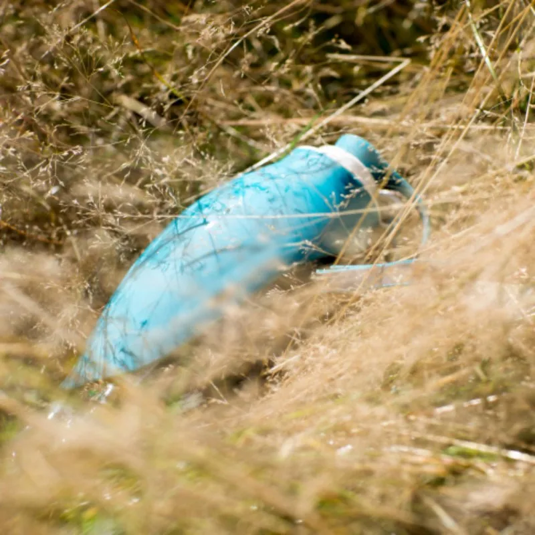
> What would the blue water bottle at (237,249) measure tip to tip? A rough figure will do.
Around 232 mm
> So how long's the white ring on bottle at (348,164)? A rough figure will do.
Around 52 mm
